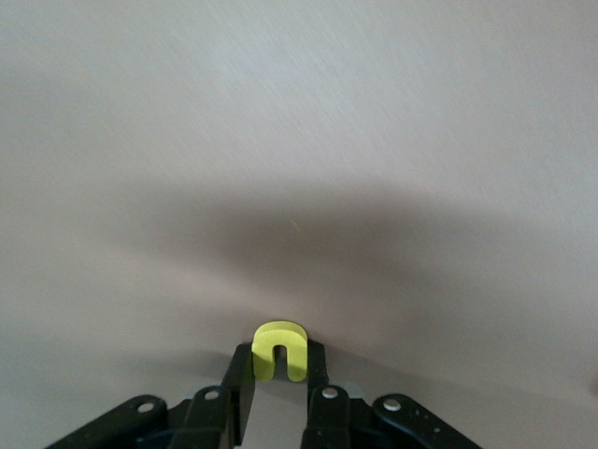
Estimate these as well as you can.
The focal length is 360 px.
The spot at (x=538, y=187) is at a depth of 0.137 m.
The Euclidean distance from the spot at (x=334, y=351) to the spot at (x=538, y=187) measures 0.104 m.
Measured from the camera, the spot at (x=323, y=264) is 0.148 m away.
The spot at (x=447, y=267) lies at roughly 0.145 m from the camera.
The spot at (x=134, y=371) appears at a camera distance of 0.163 m.
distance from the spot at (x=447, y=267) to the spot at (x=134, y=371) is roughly 0.145 m
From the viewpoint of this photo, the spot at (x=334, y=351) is 0.155 m away.
